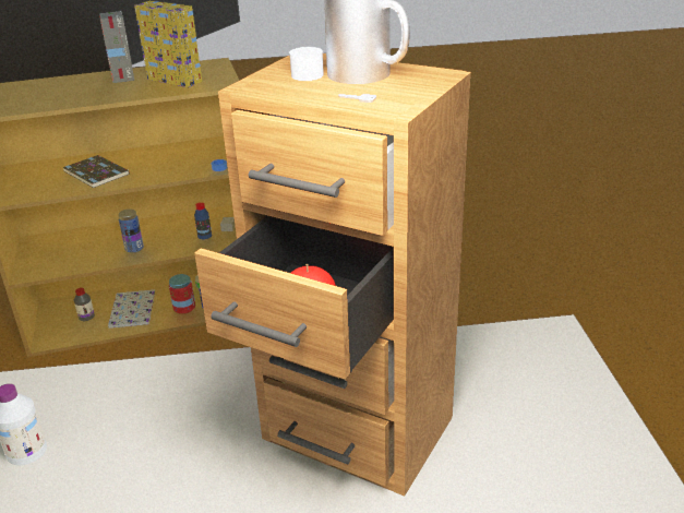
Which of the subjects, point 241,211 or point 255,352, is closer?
point 241,211

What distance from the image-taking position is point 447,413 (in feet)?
4.02

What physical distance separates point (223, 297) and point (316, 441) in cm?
33.3

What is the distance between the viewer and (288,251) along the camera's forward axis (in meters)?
1.09

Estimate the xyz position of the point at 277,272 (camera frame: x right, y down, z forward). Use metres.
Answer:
(-0.074, 0.018, 0.869)

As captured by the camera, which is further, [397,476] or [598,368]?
[598,368]

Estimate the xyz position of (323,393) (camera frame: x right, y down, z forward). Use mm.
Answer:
(-27, 200, 1101)

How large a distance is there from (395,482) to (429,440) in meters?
0.09

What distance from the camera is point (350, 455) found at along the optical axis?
1.12 meters

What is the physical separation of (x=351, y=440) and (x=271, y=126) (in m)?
0.48

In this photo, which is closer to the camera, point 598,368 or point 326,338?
point 326,338

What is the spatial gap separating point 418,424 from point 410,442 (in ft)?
0.10

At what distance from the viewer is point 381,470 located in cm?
110.1

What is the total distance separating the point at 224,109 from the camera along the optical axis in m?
0.93

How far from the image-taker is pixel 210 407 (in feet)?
4.26

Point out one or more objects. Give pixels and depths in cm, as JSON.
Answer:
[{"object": "bottle", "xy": [18, 426], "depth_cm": 116.2}, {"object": "mug", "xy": [361, 36], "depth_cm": 90.0}, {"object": "cap", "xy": [307, 63], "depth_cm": 93.8}]

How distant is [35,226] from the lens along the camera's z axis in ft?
8.45

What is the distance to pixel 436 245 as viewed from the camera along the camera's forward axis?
3.243ft
